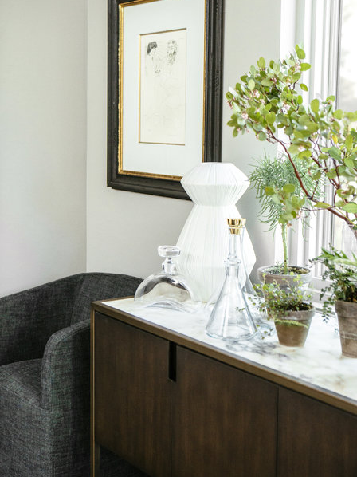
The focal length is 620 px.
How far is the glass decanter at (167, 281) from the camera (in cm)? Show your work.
Edges: (166, 245), (166, 306)
True span ~ 18.0 cm
Apparent span = 306 - 245 = 61 px
Distance = focal length * true span / apparent span = 620 * 18.0 / 61 = 183.0 cm
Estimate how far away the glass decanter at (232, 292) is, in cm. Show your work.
Edges: (227, 219), (242, 340)
True span ~ 30.3 cm
Apparent span = sqrt((242 - 227)**2 + (340 - 219)**2) = 122 px
Distance = focal length * true span / apparent span = 620 * 30.3 / 122 = 154.0 cm
